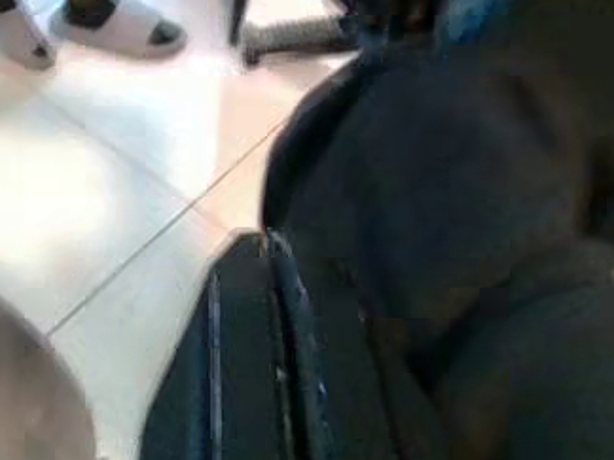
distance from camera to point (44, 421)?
Approximately 53.6 cm.
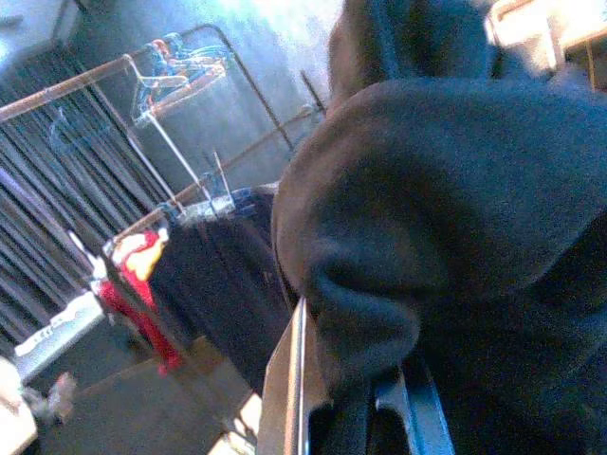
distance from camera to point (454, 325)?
Approximately 7.0 cm.
